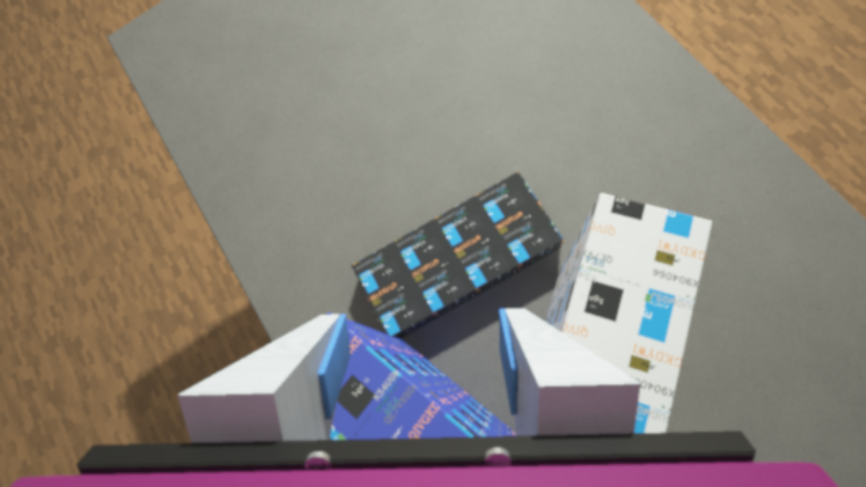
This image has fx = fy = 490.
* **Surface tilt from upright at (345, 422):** 90 degrees
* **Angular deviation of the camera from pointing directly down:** 17 degrees
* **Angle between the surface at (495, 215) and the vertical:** 90 degrees
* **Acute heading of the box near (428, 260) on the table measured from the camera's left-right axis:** 28 degrees
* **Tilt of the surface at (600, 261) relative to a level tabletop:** 0 degrees
